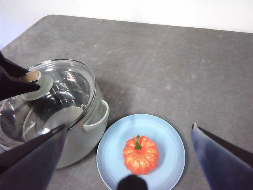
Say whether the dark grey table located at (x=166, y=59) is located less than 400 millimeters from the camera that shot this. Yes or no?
no
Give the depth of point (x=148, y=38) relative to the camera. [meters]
0.719 meters
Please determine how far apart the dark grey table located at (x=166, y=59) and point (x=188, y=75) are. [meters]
0.102 meters
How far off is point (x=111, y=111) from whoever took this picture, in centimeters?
51.4 centimeters
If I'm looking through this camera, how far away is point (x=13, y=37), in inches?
48.5 inches
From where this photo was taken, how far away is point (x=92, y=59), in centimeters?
67.5 centimeters
